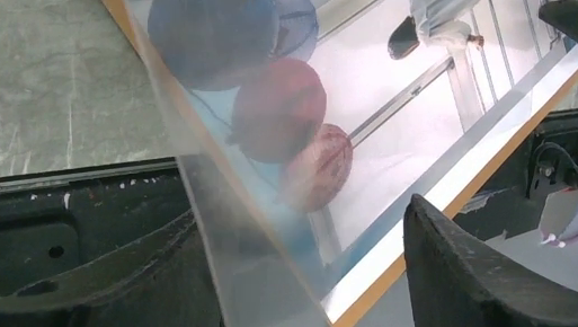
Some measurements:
The depth of point (276, 208) is 30.1 centimeters.
The depth of point (554, 116) is 46.1 centimeters.
The depth of point (439, 271) is 9.5 centimeters.
The depth of point (153, 46) is 23.1 centimeters.
The depth of point (228, 6) is 24.3 centimeters.
